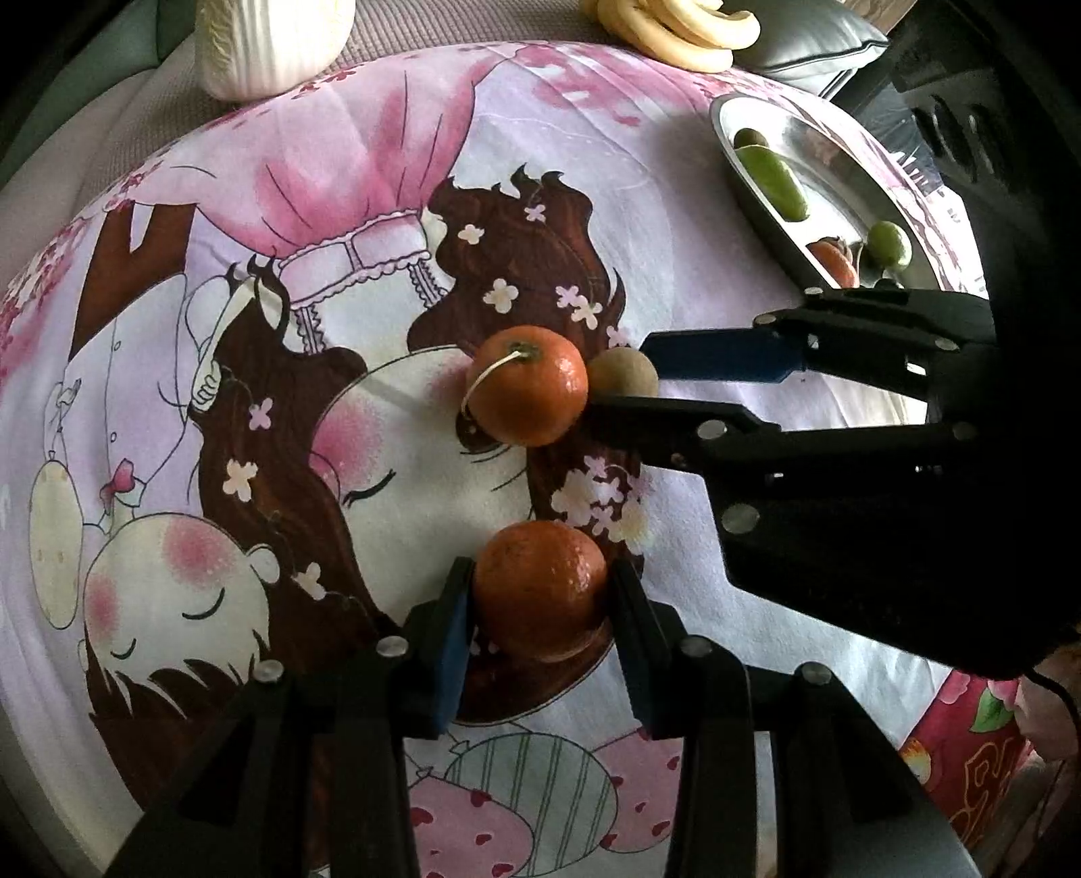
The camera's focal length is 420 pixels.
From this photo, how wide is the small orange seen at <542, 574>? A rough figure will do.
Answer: 35 millimetres
